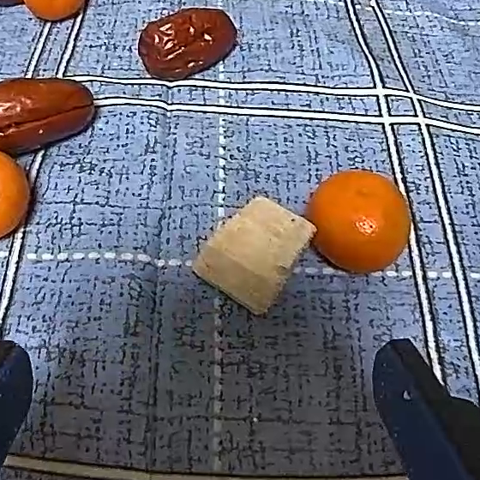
Is the round orange mandarin positioned on the right or on the left of the pale tan cork-like block near (254, 253), as seen in the image?
(A) right (B) left
(A) right
With the gripper camera view in mind, would the pale tan cork-like block near (254, 253) be narrower than 6 cm?
(A) No (B) Yes
(B) Yes
